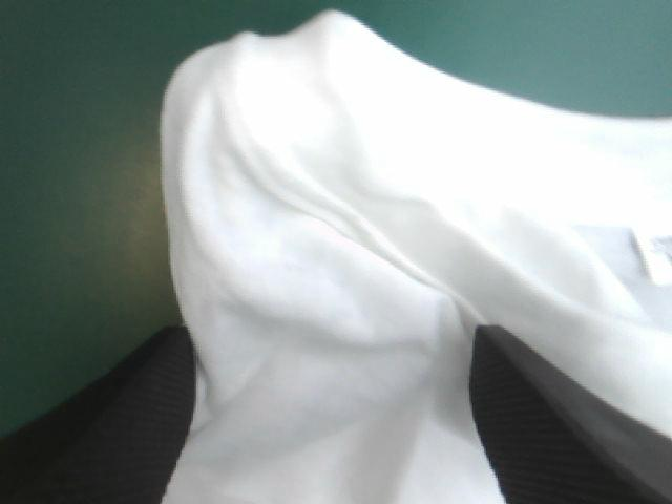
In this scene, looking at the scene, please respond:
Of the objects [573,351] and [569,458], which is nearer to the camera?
[569,458]

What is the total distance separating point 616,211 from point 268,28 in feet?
0.327

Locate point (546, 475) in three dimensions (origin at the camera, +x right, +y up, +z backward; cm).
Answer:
(3.4, -4.0, -8.4)

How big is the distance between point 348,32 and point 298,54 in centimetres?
1.3

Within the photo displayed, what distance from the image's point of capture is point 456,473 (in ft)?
0.409

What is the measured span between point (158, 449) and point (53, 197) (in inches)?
3.22

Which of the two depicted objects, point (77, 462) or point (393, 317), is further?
point (393, 317)

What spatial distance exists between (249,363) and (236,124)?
59 millimetres

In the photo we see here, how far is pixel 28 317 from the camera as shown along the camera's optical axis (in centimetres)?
15.1

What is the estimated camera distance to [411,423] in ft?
0.414

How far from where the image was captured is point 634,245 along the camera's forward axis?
5.20 inches

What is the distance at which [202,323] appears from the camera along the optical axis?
0.410 feet

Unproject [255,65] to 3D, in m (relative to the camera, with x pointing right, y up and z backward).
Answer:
(-0.019, 0.040, -0.129)

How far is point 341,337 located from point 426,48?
0.246 ft

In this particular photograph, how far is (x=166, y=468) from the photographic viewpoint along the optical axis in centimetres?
10.3

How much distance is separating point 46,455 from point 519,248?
106 millimetres

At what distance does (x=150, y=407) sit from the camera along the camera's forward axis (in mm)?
95

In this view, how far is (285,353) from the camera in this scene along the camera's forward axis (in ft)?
0.419

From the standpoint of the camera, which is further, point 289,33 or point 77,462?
point 289,33

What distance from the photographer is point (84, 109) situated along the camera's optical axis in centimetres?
14.0

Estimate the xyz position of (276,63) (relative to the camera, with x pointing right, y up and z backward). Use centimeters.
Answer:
(-1.4, 4.0, -12.9)
